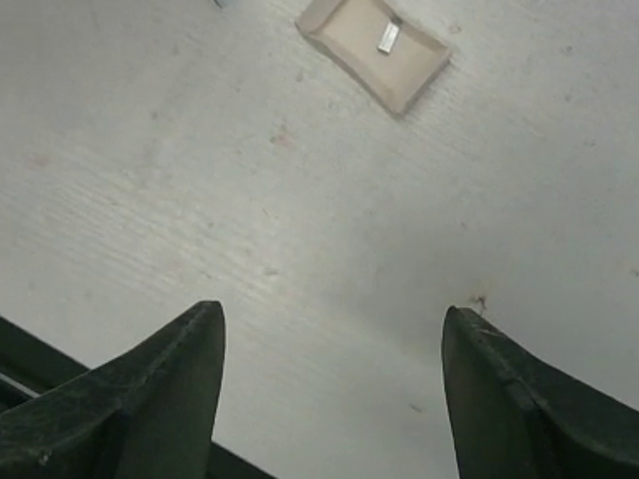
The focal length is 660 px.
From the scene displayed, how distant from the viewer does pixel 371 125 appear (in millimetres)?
253

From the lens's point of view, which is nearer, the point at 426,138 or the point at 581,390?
the point at 581,390

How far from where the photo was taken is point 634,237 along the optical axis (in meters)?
0.245

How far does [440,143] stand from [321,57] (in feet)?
0.185

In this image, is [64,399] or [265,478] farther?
[265,478]

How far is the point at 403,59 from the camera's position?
24.8 centimetres

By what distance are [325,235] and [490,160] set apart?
2.76 inches

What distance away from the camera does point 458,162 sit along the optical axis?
0.250 metres

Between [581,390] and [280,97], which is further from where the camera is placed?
[280,97]

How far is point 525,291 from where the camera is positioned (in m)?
0.253

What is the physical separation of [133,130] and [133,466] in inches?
7.88

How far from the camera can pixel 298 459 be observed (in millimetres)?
272

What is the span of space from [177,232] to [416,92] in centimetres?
11.0

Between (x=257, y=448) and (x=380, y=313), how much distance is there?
7.7 centimetres

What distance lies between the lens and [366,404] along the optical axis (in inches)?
10.46

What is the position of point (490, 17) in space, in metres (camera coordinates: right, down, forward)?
(0.064, -0.084, 0.243)

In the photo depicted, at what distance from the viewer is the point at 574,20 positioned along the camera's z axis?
0.240 meters

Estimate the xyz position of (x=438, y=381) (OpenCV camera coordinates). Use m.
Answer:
(0.048, 0.057, 0.261)

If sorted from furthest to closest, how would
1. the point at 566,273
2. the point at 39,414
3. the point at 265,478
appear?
the point at 265,478
the point at 566,273
the point at 39,414

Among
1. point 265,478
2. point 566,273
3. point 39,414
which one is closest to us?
point 39,414

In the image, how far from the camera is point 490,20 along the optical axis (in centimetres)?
24.4

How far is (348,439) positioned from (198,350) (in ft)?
0.530

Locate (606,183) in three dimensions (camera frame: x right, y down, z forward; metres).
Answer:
(0.109, -0.021, 0.245)
